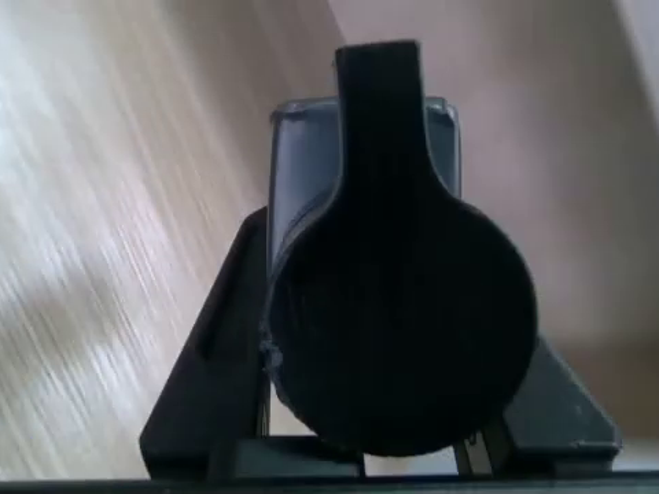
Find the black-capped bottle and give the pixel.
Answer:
(400, 316)

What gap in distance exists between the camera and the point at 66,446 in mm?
221

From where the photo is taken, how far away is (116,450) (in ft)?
0.785

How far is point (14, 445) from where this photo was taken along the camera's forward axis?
20.5 cm

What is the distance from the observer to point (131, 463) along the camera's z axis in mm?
243

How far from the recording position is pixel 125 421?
24.5 centimetres
